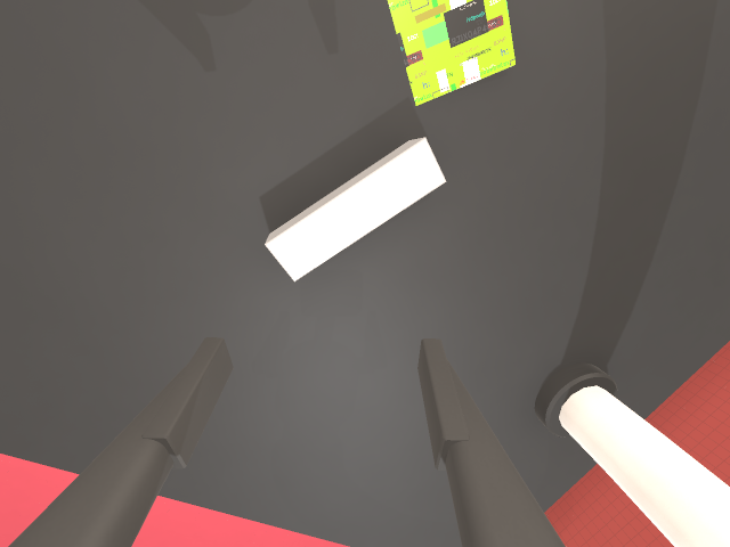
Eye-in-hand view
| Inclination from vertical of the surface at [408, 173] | 90° |
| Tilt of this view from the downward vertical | 23° |
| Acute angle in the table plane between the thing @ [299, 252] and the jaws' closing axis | 32° |
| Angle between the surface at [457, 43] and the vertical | 82° |
